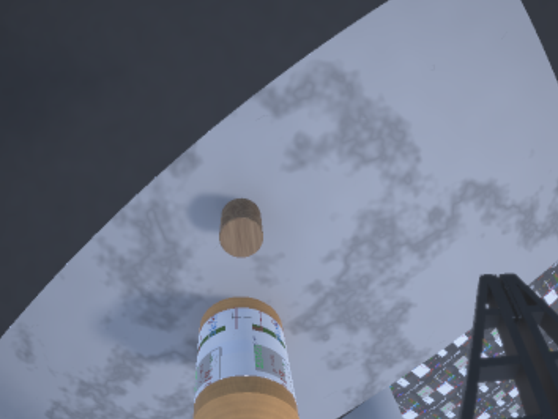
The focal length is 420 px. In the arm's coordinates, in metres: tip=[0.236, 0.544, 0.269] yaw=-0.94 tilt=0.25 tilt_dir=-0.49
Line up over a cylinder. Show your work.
Cylinder: at (240, 229)
Spot straight below the gripper: (336, 126)
Offset right in the picture ≈ -0.068 m
Offset up in the picture ≈ -0.052 m
Picture right, in the arm's axes = (cos(yaw), sin(yaw)) = (cos(-0.94), sin(-0.94)) = (0.590, -0.808)
Picture up, in the arm's axes = (-sin(yaw), cos(yaw)) = (0.808, 0.590)
Move = offset right × picture right + offset up × picture up = -0.068 × (0.590, -0.808) + (-0.052) × (0.808, 0.590) = (-0.082, 0.024) m
Goal = tip + move = (0.236, 0.544) + (-0.082, 0.024) = (0.154, 0.568) m
Distance to move = √((-0.082)² + 0.024²) = 0.085 m
Lined up to begin with (within 0.02 m)? 0.085 ≥ 0.02, so no
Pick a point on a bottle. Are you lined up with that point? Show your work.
Bottle: at (245, 394)
Spot straight below the gripper: (336, 126)
Offset right in the picture ≈ -0.076 m
Offset up in the picture ≈ -0.124 m
Picture right, in the arm's axes = (cos(yaw), sin(yaw)) = (cos(-0.94), sin(-0.94)) = (0.590, -0.808)
Picture up, in the arm's axes = (-sin(yaw), cos(yaw)) = (0.808, 0.590)
Move = offset right × picture right + offset up × picture up = -0.076 × (0.590, -0.808) + (-0.124) × (0.808, 0.590) = (-0.145, -0.012) m
Goal = tip + move = (0.236, 0.544) + (-0.145, -0.012) = (0.091, 0.532) m
Distance to move = √((-0.145)² + (-0.012)²) = 0.145 m
Lined up (within 0.02 m)? 0.145 ≥ 0.02, so no
